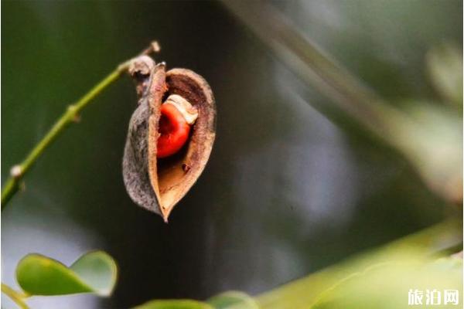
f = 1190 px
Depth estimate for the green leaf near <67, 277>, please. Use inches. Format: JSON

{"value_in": 12.1}

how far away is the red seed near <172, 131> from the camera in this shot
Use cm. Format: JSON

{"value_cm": 34.8}

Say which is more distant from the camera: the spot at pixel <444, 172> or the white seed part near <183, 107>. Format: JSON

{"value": "spot at pixel <444, 172>"}

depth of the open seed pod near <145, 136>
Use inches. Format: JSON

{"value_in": 12.9}

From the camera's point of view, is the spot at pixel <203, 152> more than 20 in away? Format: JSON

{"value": false}

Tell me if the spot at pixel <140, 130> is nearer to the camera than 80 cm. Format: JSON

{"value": true}

